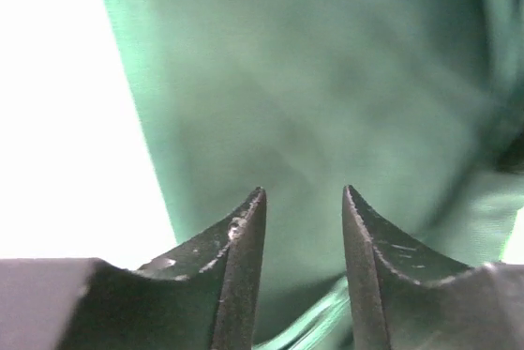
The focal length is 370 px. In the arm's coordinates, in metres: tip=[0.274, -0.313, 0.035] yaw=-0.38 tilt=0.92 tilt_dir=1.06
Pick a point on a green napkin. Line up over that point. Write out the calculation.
Green napkin: pixel (309, 80)
Going straight down, the gripper lands at: (292, 188)
Gap right in the picture ≈ 0.008 m
Gap up in the picture ≈ 0.052 m
Picture right, in the arm's axes = (cos(yaw), sin(yaw)) = (cos(-0.38), sin(-0.38)) = (0.929, -0.371)
Picture up, in the arm's axes = (-sin(yaw), cos(yaw)) = (0.371, 0.929)
Move = gap right * picture right + gap up * picture up = 0.008 * (0.929, -0.371) + 0.052 * (0.371, 0.929) = (0.027, 0.045) m
Goal = tip + move = (0.274, -0.313) + (0.027, 0.045) = (0.301, -0.268) m
Length of the move = sqrt(0.027^2 + 0.045^2) = 0.052 m
Lined up before the move (within 0.02 m)? 0.052 >= 0.02, so no
